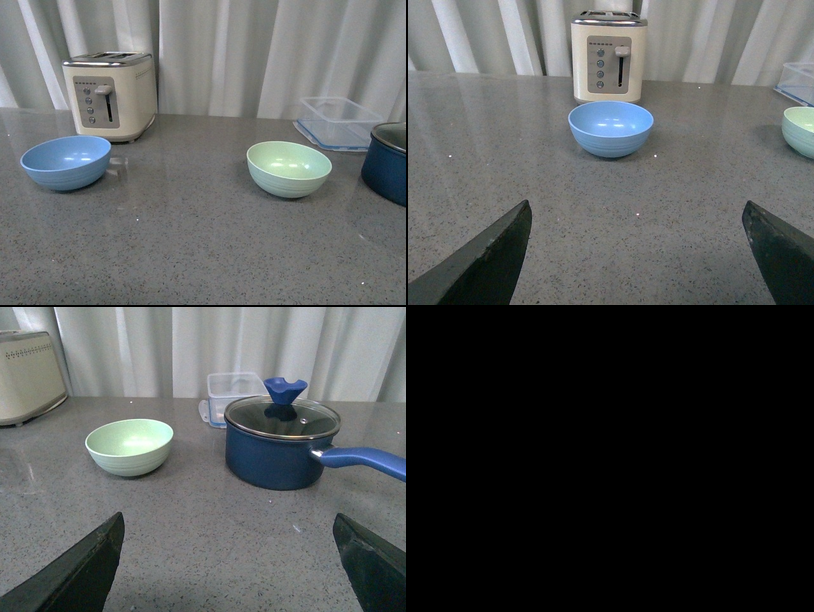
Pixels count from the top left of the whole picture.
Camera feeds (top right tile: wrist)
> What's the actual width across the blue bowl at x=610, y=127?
~11.7 cm
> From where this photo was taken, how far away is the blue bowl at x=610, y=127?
~46.8 cm
